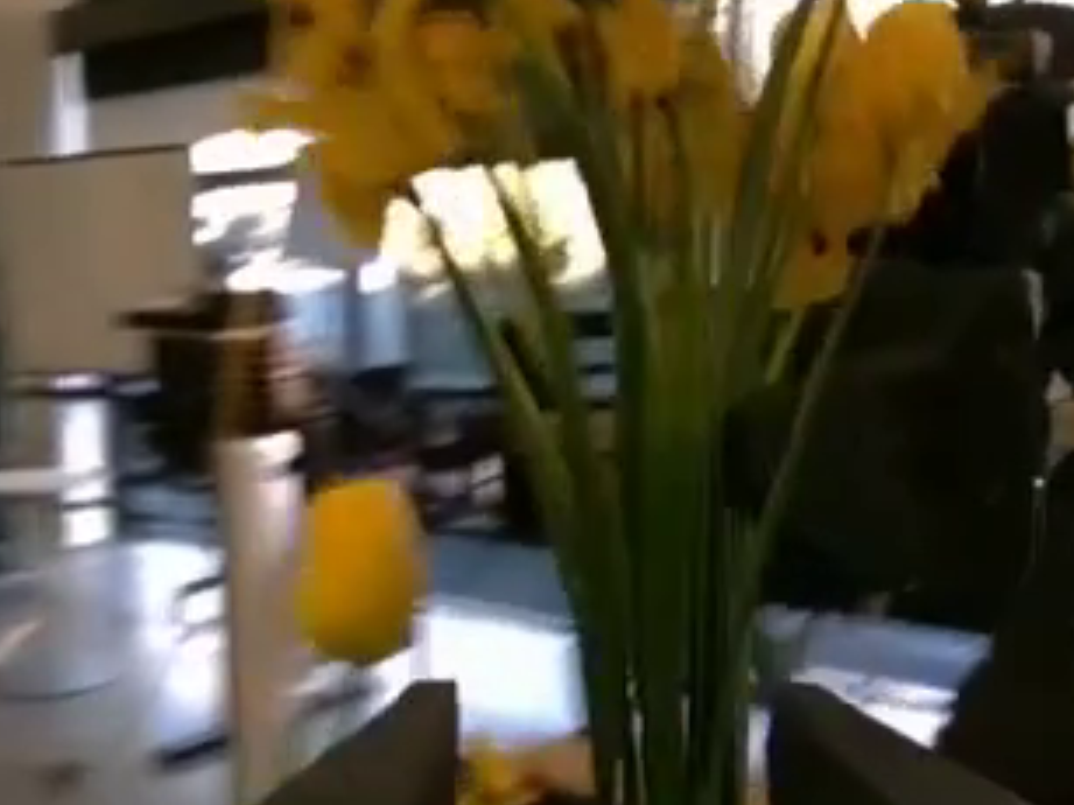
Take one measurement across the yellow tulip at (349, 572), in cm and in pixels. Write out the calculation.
Real size ~ 3.0 cm
Edge pixels: (302, 572), (421, 572)
Size in pixels = 421 - 302 = 119 px
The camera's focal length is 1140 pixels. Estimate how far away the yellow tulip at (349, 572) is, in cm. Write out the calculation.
Distance = focal length * real size / size in pixels = 1140 * 3.0 / 119 = 28.7 cm
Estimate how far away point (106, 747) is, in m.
3.178
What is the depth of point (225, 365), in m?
2.415
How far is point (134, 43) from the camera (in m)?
4.354
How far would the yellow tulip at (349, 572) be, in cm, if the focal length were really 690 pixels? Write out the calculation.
Distance = focal length * real size / size in pixels = 690 * 3.0 / 119 = 17.4 cm
